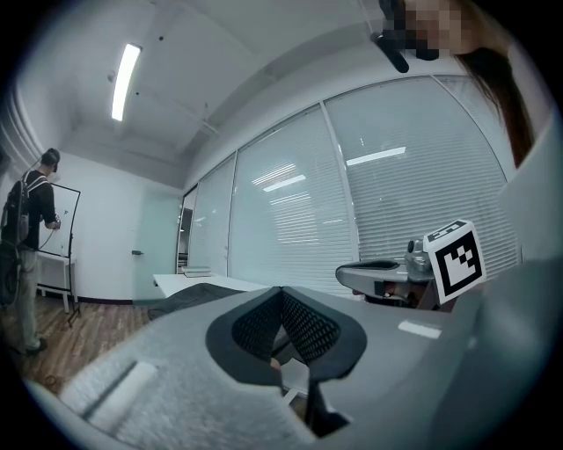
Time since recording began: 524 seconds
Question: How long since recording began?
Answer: 524 seconds

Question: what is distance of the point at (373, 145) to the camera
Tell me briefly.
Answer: Maybe 26.5in.

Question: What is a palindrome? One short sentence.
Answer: A palindrome is a word or phrase that reads the same forwards and backwards.

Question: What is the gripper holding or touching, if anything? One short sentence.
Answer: I can't tell for sure, but there is something small and pale near the gripper's fingertips.

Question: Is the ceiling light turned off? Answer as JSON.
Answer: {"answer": "no"}

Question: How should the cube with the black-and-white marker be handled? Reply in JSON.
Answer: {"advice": "Hold it gently by its edges and avoid covering or scratching the printed marker."}

